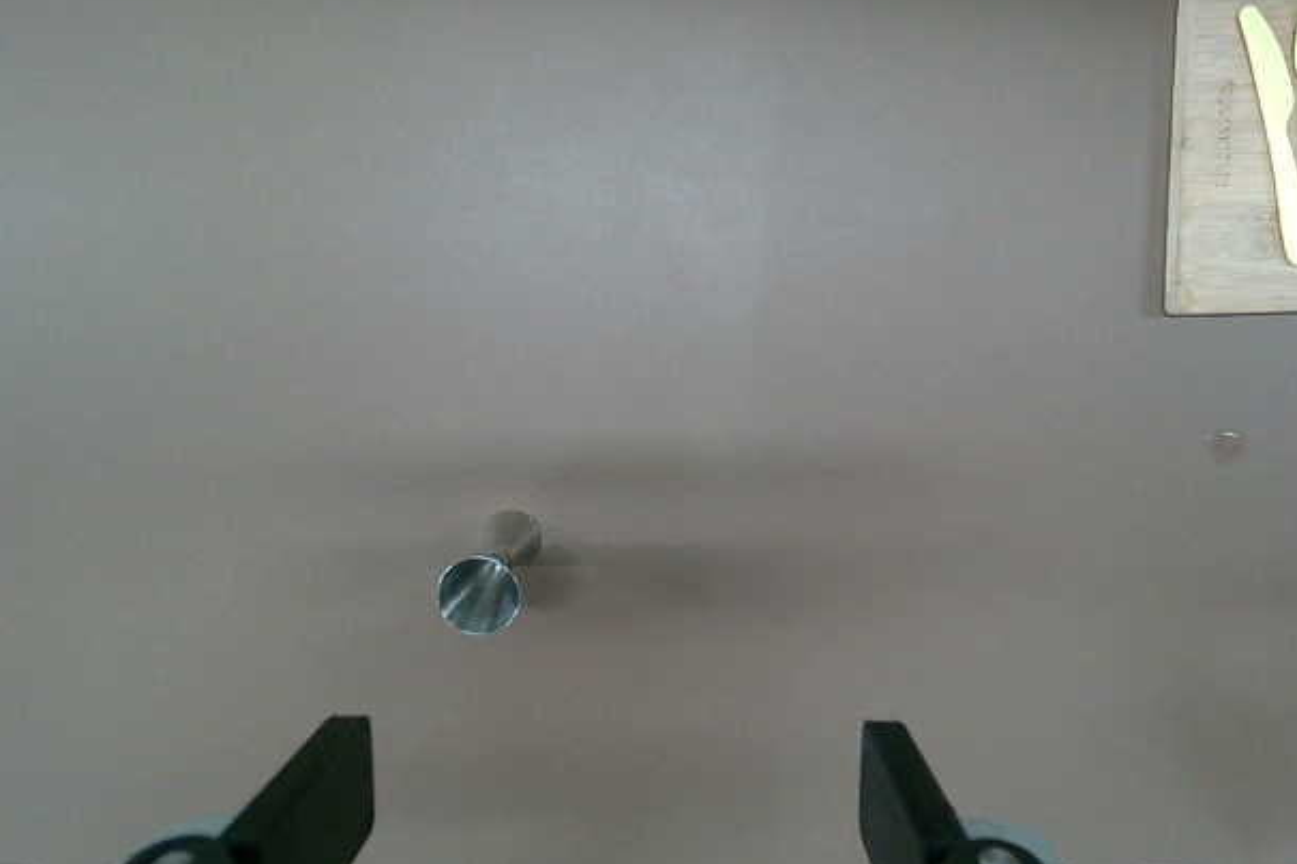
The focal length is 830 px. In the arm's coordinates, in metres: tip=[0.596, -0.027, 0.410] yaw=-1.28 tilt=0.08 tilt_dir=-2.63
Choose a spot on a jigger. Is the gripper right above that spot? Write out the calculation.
Jigger: pixel (485, 579)
Going straight down, the gripper lands at: (648, 409)
Gap right in the image ≈ -0.096 m
Gap up in the image ≈ -0.084 m
Image right, in the arm's axes = (cos(yaw), sin(yaw)) = (cos(-1.28), sin(-1.28)) = (0.287, -0.958)
Image up, in the arm's axes = (-sin(yaw), cos(yaw)) = (0.958, 0.287)
Move = gap right × image right + gap up × image up = -0.096 × (0.287, -0.958) + (-0.084) × (0.958, 0.287) = (-0.108, 0.068) m
Target = tip + move = (0.596, -0.027) + (-0.108, 0.068) = (0.488, 0.041) m
Length of the move = √((-0.108)² + 0.068²) = 0.128 m
Lined up (within 0.02 m)? 0.128 ≥ 0.02, so no
